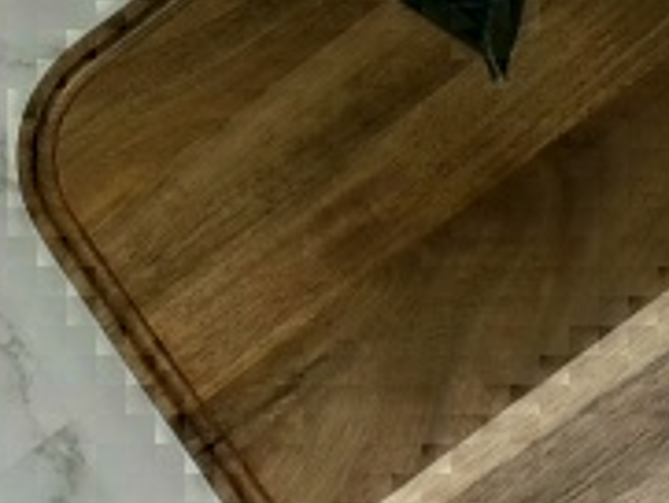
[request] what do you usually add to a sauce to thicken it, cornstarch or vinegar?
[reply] Cornstarch
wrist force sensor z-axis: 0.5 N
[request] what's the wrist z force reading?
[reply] 0.5 N
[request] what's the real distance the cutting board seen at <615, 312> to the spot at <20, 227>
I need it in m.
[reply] 0.246
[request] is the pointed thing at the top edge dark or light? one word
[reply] Dark
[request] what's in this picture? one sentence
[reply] A close-up of a brown wooden board with a rounded corner and edge groove on a pale marbled surface, with a pointed object at the top and a paler wooden piece at the bottom right.
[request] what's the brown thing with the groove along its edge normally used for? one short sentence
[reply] It's normally used as a surface for cutting food.
